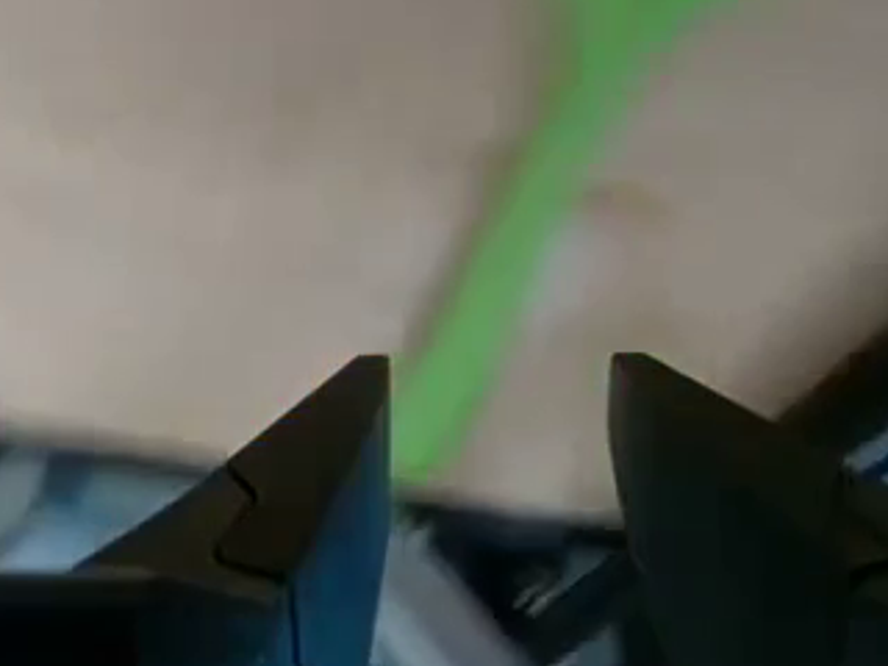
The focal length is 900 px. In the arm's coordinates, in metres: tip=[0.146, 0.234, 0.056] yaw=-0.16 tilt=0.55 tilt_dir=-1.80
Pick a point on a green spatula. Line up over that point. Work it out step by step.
Green spatula: pixel (642, 9)
Going straight down, the gripper lands at: (493, 76)
Gap right in the picture ≈ 0.021 m
Gap up in the picture ≈ 0.014 m
Picture right, in the arm's axes = (cos(yaw), sin(yaw)) = (cos(-0.16), sin(-0.16)) = (0.987, -0.159)
Picture up, in the arm's axes = (-sin(yaw), cos(yaw)) = (0.159, 0.987)
Move = gap right * picture right + gap up * picture up = 0.021 * (0.987, -0.159) + 0.014 * (0.159, 0.987) = (0.023, 0.010) m
New position = tip + move = (0.146, 0.234) + (0.023, 0.010) = (0.169, 0.244) m
Length of the move = sqrt(0.023^2 + 0.010^2) = 0.025 m
Lined up before the move (within 0.02 m)? 0.025 >= 0.02, so no
